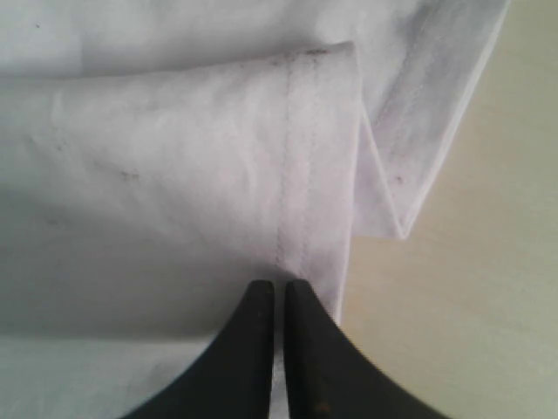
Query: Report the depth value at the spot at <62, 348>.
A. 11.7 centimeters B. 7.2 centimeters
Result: A
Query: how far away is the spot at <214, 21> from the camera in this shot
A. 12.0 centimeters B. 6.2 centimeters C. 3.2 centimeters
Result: A
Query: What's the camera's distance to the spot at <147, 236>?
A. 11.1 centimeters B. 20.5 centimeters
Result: A
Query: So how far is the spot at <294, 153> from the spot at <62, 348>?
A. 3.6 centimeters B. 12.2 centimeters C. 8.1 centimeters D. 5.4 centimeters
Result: C
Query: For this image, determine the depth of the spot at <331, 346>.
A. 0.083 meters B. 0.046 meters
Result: A
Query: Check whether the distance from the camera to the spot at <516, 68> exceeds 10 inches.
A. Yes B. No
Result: B
